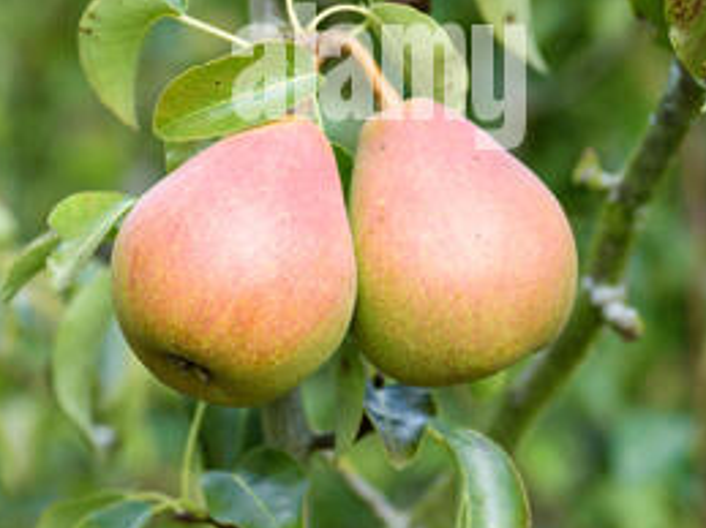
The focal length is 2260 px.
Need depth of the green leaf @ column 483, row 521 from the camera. About 68.8 cm
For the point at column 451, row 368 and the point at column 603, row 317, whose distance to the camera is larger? The point at column 603, row 317
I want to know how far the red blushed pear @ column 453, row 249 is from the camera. About 64.2 cm
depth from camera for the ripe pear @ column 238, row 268 About 62.7 cm
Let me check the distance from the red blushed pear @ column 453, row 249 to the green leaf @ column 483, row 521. About 9.8 cm
